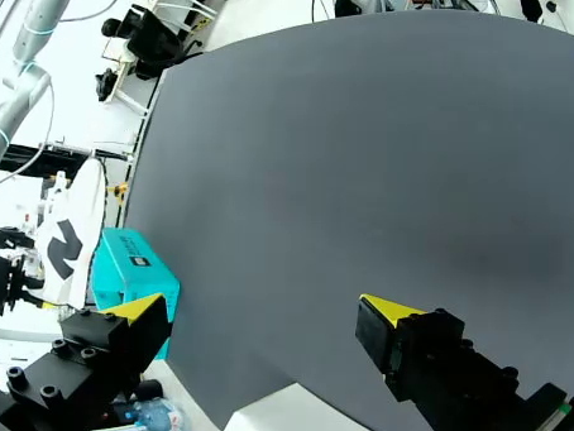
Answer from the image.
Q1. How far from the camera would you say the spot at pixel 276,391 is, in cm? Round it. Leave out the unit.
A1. 42

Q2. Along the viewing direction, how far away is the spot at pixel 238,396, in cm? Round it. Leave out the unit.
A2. 48

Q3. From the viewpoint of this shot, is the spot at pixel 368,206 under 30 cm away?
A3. no

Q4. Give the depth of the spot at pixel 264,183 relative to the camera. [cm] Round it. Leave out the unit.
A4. 50

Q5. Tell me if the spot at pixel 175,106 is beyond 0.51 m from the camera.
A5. yes

